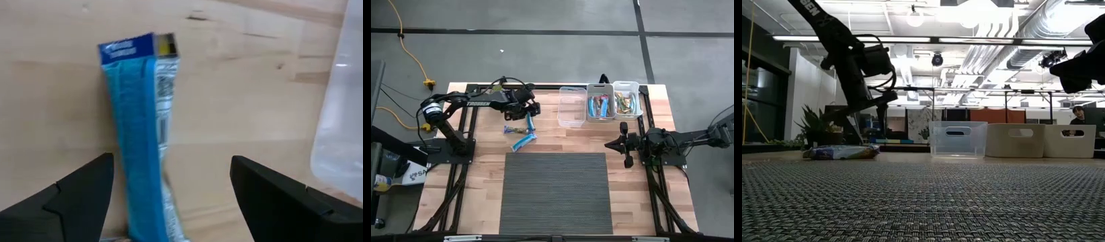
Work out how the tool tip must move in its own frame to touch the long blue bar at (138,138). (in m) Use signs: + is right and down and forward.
-0.019, -0.007, +0.016
